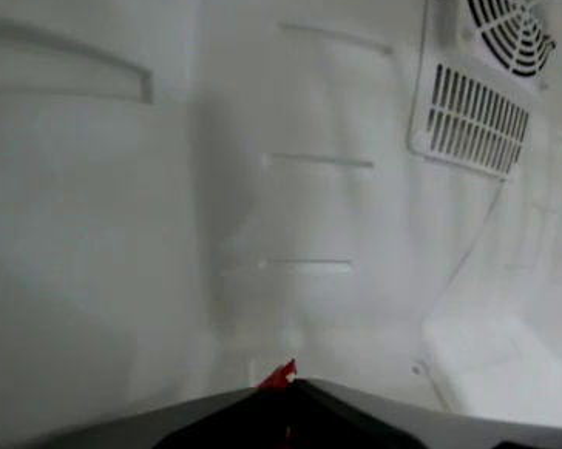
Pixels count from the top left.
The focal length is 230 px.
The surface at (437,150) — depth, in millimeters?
That's 117 millimeters.
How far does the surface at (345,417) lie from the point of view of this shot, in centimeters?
Its depth is about 5 centimeters.
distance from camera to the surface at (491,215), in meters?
I'd estimate 0.14 meters.
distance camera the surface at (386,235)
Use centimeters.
Depth: 14 centimeters.
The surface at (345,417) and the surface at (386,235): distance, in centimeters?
That's roughly 11 centimeters.
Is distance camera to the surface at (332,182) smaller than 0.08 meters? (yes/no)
No
